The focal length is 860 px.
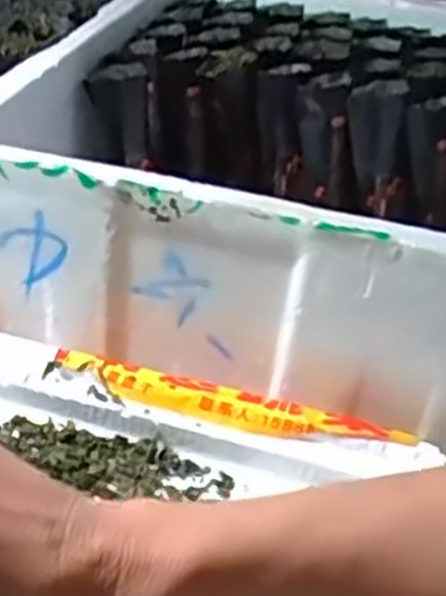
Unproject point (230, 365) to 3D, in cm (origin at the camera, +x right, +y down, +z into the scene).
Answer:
(0.4, 4.1, 52.5)

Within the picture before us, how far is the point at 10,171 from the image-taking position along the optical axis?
48.9cm

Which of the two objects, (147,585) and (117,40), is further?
(117,40)

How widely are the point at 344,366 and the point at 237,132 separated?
27.8cm

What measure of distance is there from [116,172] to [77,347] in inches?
4.86

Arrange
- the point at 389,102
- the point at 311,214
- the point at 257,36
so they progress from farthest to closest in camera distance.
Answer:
the point at 257,36, the point at 389,102, the point at 311,214

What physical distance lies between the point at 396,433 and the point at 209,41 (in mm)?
405

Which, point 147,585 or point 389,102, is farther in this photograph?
point 389,102

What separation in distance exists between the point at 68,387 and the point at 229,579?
0.775 feet

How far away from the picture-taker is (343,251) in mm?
460

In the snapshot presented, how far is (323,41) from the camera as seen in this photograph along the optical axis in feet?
2.503

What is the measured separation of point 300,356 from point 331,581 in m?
0.209

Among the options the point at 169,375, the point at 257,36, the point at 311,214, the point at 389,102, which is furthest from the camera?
the point at 257,36

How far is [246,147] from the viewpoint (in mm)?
718

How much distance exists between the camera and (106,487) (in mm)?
472

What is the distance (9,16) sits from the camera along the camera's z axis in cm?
77.9

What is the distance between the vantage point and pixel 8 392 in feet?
1.679

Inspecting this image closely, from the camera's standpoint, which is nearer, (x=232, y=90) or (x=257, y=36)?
(x=232, y=90)

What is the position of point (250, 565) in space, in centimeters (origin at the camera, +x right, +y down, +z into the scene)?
(0.9, 9.4, 29.8)

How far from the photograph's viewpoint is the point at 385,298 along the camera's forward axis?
18.47 inches

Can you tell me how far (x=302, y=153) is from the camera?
0.710 metres

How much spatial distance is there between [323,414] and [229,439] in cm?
5.5

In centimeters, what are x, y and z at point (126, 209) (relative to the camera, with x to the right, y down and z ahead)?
(-5.5, -4.9, 48.3)
